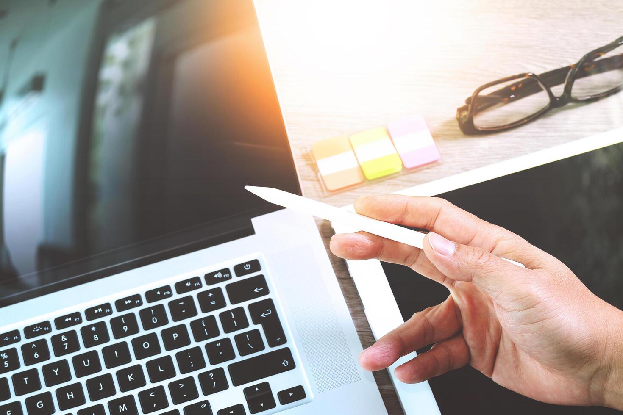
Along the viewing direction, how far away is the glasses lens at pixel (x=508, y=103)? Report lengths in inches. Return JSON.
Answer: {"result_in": 16.4}
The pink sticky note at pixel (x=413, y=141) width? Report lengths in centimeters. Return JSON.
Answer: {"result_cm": 2.6}
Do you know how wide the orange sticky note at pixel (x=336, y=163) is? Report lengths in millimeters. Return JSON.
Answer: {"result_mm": 27}
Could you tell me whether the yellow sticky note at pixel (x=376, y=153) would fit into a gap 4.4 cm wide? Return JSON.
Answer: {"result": true}
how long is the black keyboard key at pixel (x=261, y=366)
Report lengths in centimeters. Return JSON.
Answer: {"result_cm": 4.0}
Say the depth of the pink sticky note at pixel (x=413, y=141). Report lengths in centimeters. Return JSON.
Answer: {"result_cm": 40.4}
